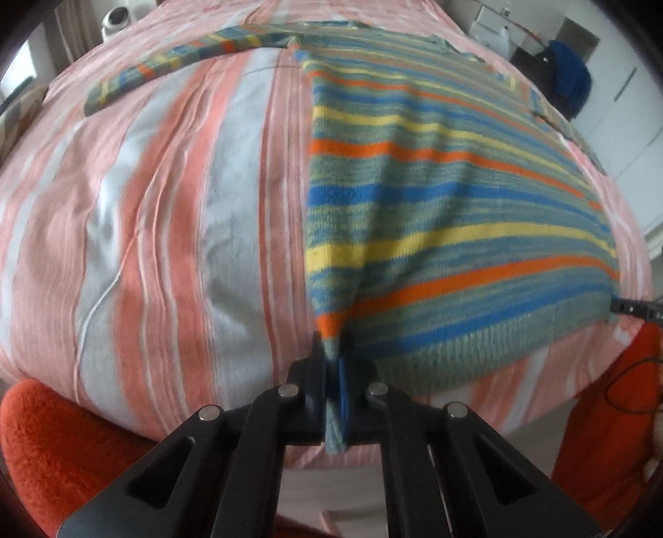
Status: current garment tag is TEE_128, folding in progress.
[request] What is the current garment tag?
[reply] The current garment tag is TEE_128.
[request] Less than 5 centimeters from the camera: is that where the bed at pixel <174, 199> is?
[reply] No.
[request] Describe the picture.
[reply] A black gripper holds the edge of a multicoloured striped knit garment spread on a pink, orange and white striped sheet, with white cabinets in the background.
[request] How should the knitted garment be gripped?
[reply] Pinch a fold of the fabric gently and avoid pulling hard, so the knit doesn't stretch or snag.
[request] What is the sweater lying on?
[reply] The sweater is lying on a striped sheet that covers a bed-like surface.
